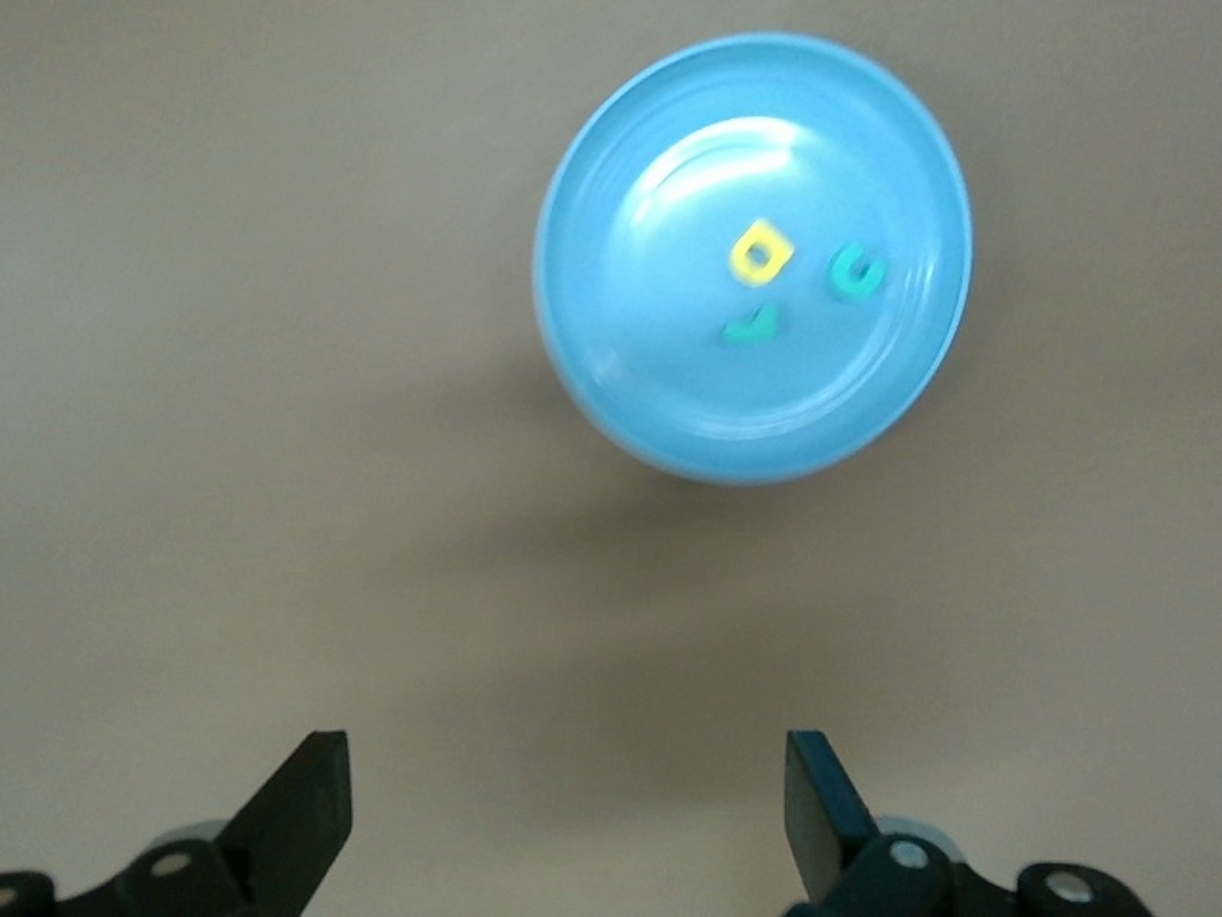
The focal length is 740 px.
From this photo, how wide is the blue plate?
A. 11.3cm B. 34.2cm C. 19.6cm
=> C
